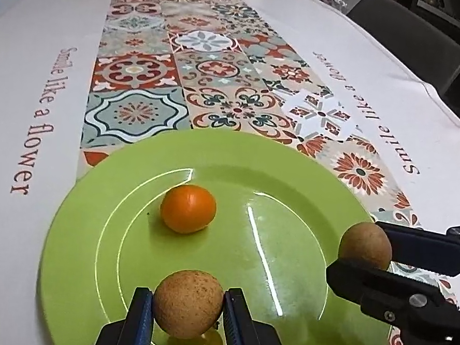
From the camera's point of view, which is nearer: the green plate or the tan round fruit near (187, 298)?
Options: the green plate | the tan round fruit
the tan round fruit
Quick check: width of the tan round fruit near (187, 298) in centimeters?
2.5 cm
